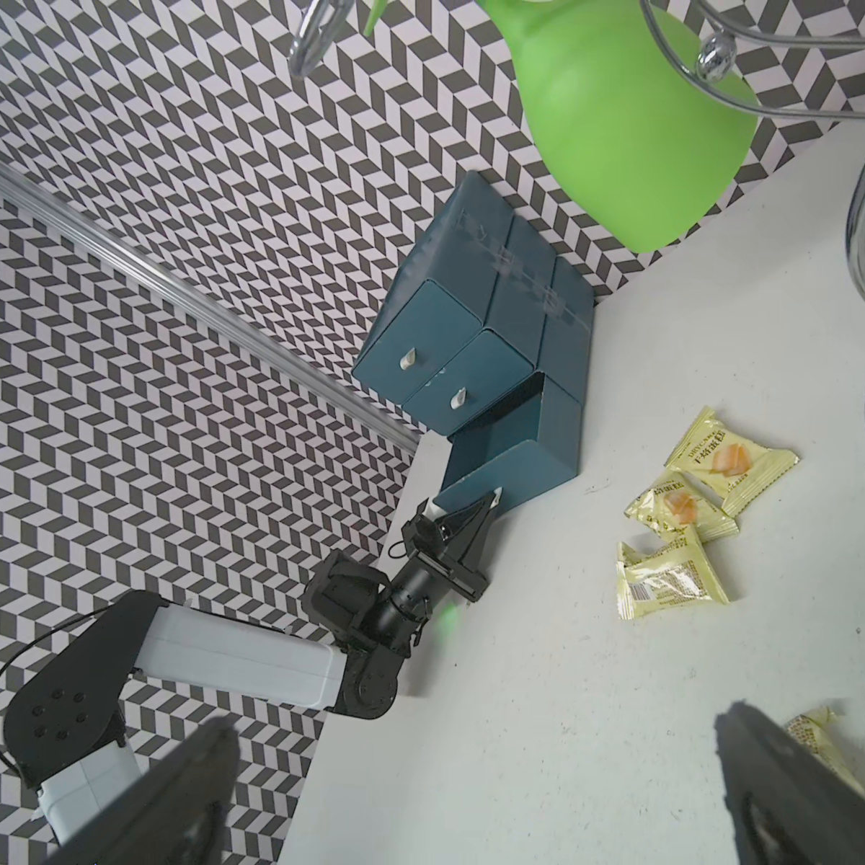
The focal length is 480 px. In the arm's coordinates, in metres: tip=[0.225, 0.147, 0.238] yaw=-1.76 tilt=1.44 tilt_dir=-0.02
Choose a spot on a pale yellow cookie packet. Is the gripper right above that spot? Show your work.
Pale yellow cookie packet: at (669, 578)
Spot straight below the gripper: right of the image
Error right in the image ≈ -0.037 m
Error up in the image ≈ 0.164 m
Image right, in the arm's axes = (cos(yaw), sin(yaw)) = (cos(-1.76), sin(-1.76)) = (-0.188, -0.982)
Image up, in the arm's axes = (-sin(yaw), cos(yaw)) = (0.982, -0.188)
Move = error right × image right + error up × image up = -0.037 × (-0.188, -0.982) + 0.164 × (0.982, -0.188) = (0.168, 0.006) m
Goal = tip + move = (0.225, 0.147) + (0.168, 0.006) = (0.393, 0.153) m
Length of the move = √(0.168² + 0.006²) = 0.168 m
Lined up (within 0.02 m)? 0.168 ≥ 0.02, so no
